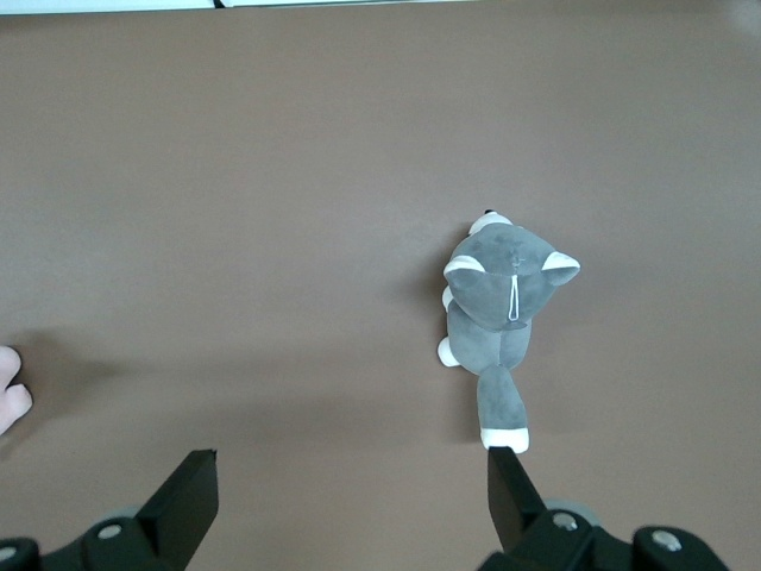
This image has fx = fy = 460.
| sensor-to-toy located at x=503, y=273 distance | 0.463 m |
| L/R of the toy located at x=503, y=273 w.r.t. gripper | right |
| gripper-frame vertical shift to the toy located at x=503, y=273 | up: 0.039 m |
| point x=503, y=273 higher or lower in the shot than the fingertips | higher |
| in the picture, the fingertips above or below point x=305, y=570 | above |
